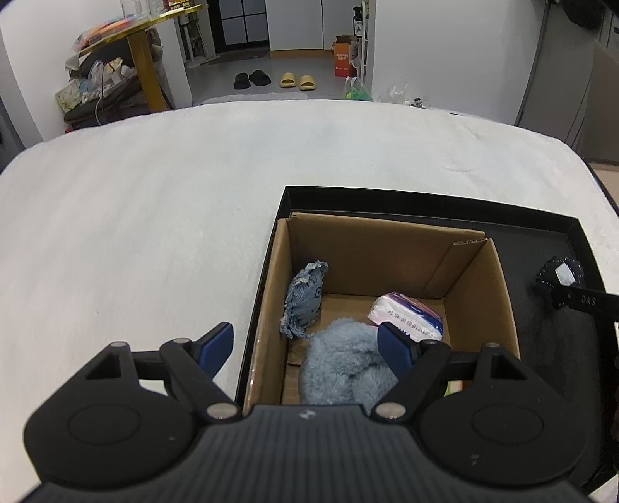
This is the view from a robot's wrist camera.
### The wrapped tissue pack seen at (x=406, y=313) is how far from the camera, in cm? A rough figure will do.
approximately 18 centimetres

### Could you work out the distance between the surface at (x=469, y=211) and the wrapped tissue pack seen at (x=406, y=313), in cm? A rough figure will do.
approximately 20 centimetres

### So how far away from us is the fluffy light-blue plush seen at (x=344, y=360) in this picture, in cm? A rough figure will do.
approximately 16 centimetres

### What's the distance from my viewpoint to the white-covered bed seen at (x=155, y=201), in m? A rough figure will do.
approximately 0.37 metres

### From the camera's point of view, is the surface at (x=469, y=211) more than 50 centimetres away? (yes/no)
no

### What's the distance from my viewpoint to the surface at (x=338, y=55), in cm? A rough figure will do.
approximately 161 centimetres

